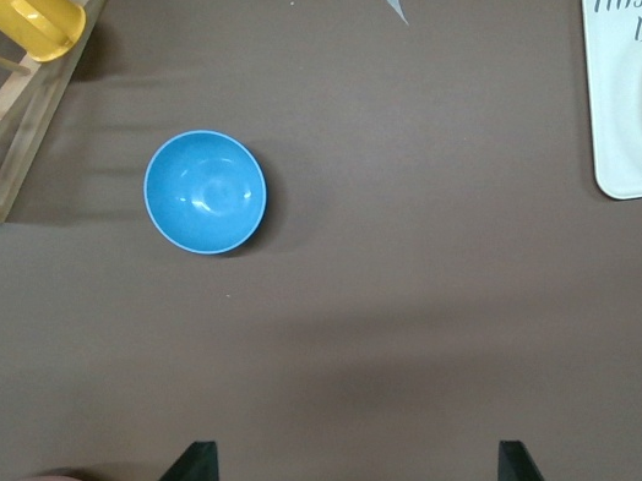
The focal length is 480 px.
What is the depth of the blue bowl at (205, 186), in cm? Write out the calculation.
Real span ≈ 13.7 cm
Edge pixels: (205, 131), (205, 253)
Span in the image = 253 - 131 = 122 px
Distance = focal length · real span / span in the image = 480 · 13.7 / 122 = 53.9 cm
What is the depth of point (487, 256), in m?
0.582
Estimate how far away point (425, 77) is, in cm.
55.6
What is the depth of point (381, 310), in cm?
59.1
